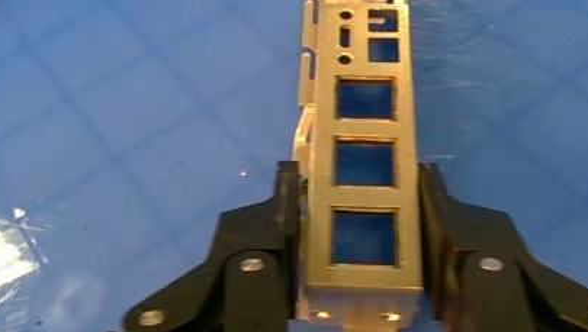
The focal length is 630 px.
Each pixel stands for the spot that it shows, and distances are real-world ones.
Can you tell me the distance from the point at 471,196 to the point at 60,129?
0.128 m

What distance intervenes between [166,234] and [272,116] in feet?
0.164

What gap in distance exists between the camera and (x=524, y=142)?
18.8 cm

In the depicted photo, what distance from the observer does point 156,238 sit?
0.584ft

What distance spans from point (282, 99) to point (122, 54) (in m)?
0.060

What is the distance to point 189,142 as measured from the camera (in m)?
0.196

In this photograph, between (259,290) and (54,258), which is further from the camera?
(54,258)

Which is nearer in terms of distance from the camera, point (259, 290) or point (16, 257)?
point (259, 290)

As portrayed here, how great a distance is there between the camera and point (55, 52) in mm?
222

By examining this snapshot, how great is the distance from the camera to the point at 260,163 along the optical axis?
190mm

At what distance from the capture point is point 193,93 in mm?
208

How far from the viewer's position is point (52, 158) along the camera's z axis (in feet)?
0.644

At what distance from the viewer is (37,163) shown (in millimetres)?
196

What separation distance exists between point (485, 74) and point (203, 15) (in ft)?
0.330

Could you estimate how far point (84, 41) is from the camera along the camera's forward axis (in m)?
0.225

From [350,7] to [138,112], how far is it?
0.075 meters

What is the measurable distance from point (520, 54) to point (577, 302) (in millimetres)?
121

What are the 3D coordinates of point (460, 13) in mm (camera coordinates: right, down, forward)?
(59, -54, 222)

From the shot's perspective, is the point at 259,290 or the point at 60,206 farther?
the point at 60,206

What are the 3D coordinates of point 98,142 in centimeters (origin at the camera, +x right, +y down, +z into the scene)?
(-6.1, -0.7, 19.9)

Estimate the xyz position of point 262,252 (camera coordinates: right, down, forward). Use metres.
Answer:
(-0.006, 0.017, 0.124)
